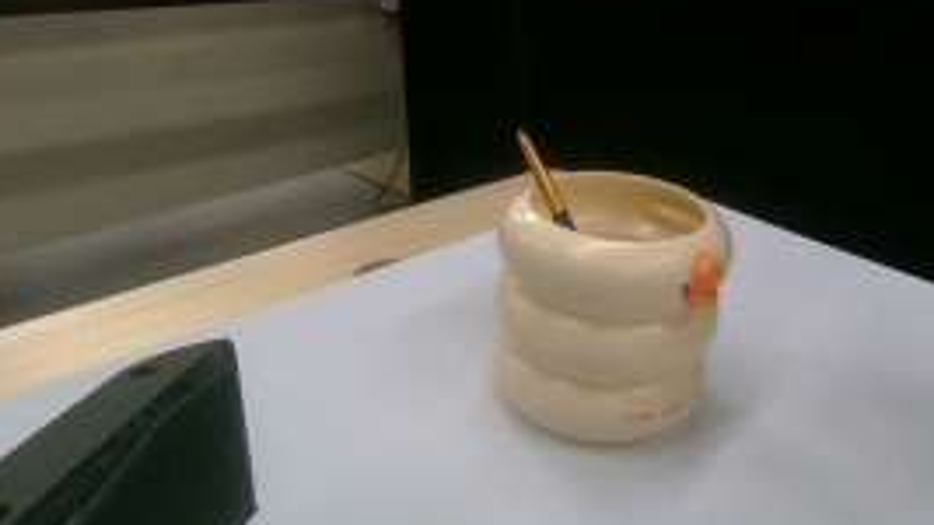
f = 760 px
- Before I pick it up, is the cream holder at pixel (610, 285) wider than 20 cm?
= Nope.
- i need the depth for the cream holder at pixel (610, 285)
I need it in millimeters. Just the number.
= 294
